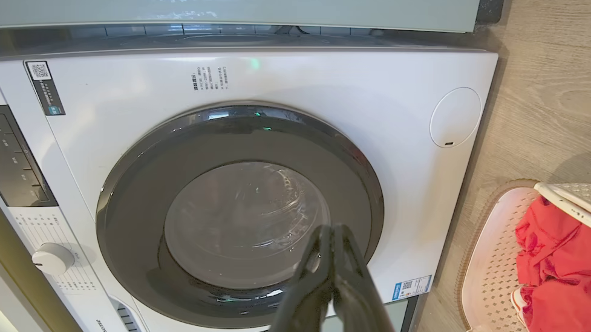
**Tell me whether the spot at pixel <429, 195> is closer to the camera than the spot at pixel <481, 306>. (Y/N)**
N.

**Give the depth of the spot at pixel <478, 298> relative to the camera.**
Approximately 46.5cm.

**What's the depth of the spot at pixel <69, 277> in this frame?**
Approximately 55.8cm.

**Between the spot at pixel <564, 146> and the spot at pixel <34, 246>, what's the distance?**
Approximately 87.2cm.

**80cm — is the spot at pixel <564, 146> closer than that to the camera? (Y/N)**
Y.

